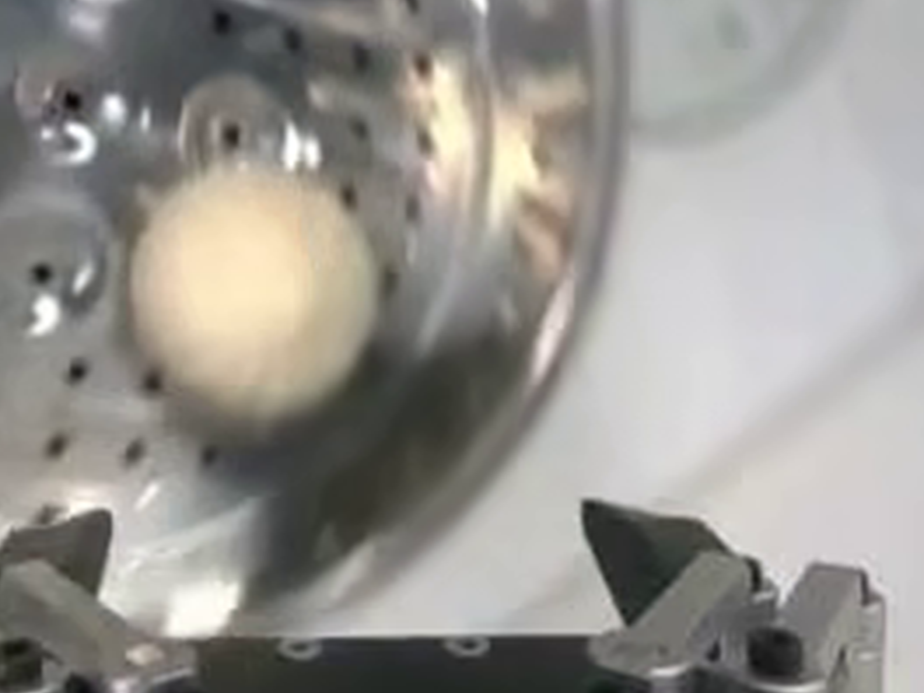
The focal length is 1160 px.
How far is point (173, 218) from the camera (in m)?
0.33
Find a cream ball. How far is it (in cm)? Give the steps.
Pixel: (250, 292)
Edge pixels: (133, 247), (364, 340)
Size in the image = sqrt((364 - 133)^2 + (340 - 247)^2) = 249 px
Physical size ≈ 7.2 cm
Distance from the camera = focal length * physical size / size in the image = 1160 * 7.2 / 249 = 33.5 cm
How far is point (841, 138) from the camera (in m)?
0.65
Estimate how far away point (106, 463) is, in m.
0.35
